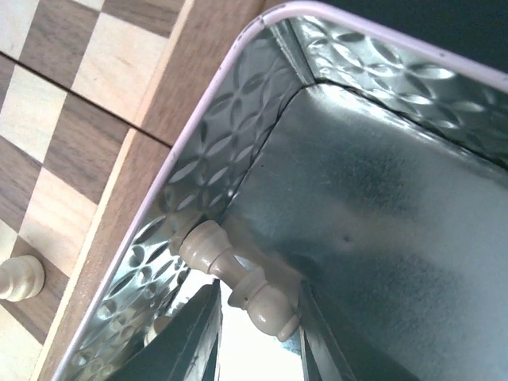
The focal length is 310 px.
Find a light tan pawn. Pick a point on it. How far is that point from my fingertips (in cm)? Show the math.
Where the fingertips would meet: pixel (259, 299), depth ≈ 9.6 cm
Light tan pawn: pixel (21, 273), depth ≈ 10.7 cm
Forward = object depth - fingertip depth = 10.7 - 9.6 = 1.1 cm
Right of the fingertips ≈ -8.3 cm
Down from the fingertips ≈ -0.5 cm
Straight-line distance = sqrt(forward^2 + right^2 + down^2) = sqrt(1.1^2 + (-8.3)^2 + (-0.5)^2) = 8.4 cm
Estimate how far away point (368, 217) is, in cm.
9.4
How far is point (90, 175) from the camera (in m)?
0.10
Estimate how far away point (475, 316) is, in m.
0.08
